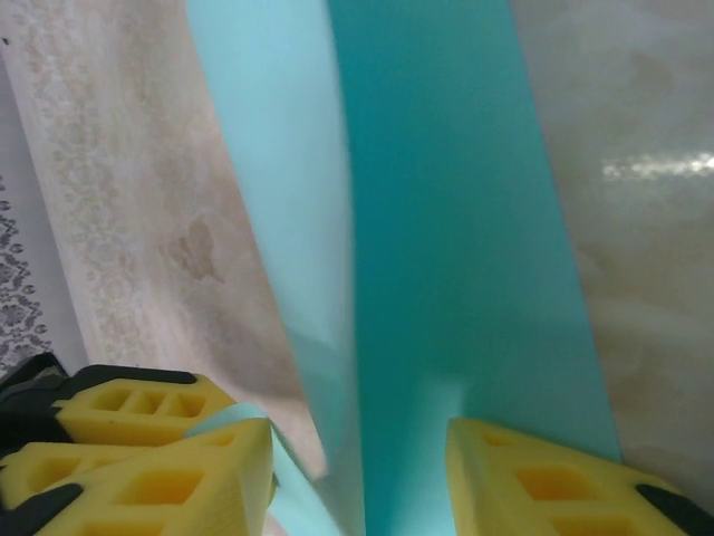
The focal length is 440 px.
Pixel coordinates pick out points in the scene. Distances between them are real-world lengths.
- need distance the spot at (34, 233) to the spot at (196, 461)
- ~66.5 cm
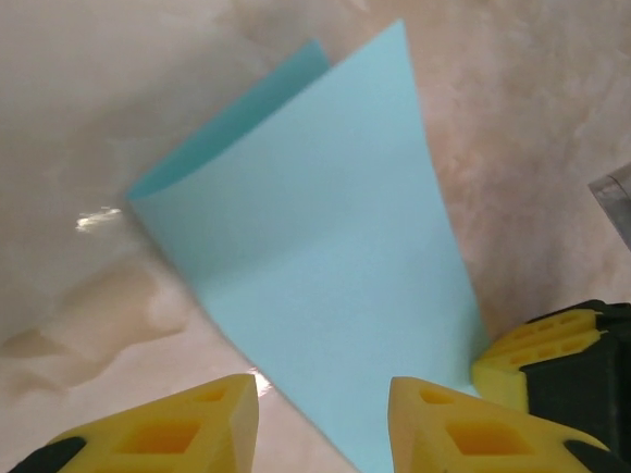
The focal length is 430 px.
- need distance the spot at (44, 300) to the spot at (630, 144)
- ~38.1 cm
